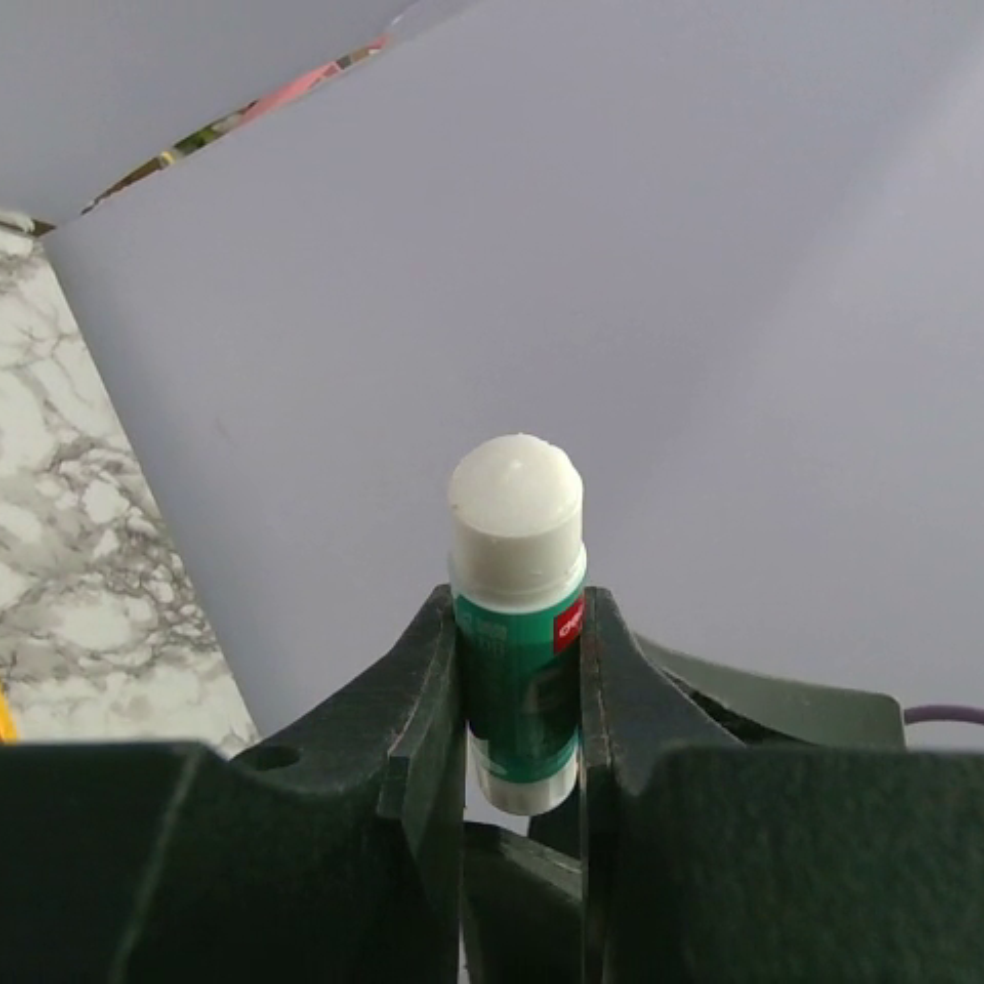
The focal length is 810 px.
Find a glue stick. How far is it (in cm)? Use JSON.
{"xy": [513, 490], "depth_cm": 10.5}
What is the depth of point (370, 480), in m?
0.799
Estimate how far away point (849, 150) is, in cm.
70.7
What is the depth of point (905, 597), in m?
0.741
